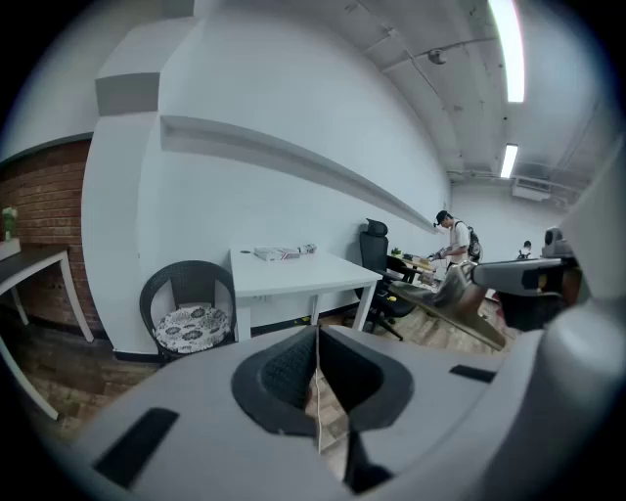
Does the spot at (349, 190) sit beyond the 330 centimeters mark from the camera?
Nope.

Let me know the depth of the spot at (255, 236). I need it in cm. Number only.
99.7

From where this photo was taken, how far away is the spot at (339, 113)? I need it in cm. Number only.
91.5

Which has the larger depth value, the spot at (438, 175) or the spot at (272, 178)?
spot at (438, 175)

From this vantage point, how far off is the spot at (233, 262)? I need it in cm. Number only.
67.2

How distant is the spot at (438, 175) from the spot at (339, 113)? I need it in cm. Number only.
304.0

